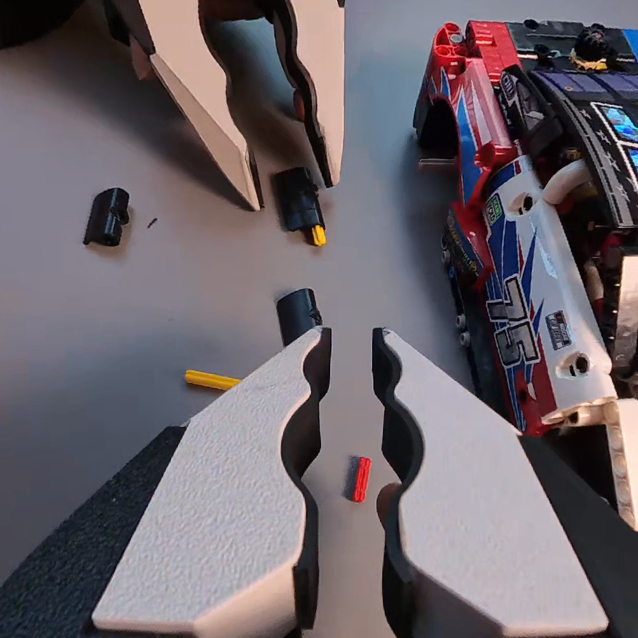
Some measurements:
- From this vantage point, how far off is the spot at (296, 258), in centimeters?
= 22.1
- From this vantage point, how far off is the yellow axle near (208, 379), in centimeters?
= 18.5
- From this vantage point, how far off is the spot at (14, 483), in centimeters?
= 16.7
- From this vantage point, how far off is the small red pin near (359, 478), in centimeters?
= 16.8
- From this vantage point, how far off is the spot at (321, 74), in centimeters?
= 21.6
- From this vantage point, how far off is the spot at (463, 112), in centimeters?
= 20.9
